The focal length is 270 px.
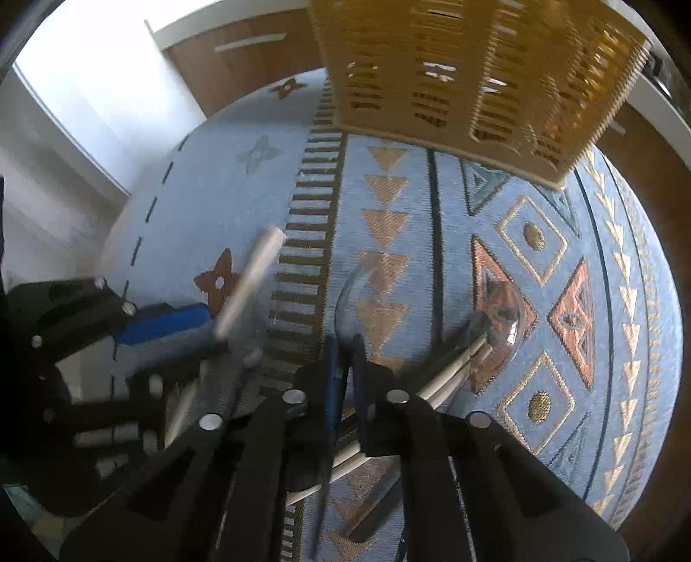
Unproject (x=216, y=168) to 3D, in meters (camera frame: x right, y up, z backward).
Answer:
(-0.094, 0.083, -0.167)

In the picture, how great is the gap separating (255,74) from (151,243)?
1.178ft

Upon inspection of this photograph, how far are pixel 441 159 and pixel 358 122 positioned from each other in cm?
6.0

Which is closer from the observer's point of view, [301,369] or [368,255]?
[301,369]

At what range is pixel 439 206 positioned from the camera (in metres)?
0.135

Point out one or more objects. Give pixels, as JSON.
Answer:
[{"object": "clear plastic spoon", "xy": [367, 293]}]

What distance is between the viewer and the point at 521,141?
4.49 inches

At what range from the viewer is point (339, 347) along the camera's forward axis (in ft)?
0.391

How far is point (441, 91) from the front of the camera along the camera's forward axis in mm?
111

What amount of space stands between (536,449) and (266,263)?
0.580 ft

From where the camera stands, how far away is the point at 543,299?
112mm

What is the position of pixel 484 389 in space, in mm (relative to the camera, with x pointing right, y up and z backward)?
(65, -50, -104)

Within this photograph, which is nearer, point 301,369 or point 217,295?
point 301,369

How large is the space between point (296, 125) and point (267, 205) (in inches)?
2.88

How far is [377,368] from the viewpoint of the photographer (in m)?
0.101

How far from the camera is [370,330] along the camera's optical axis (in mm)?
120

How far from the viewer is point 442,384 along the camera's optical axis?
0.105m
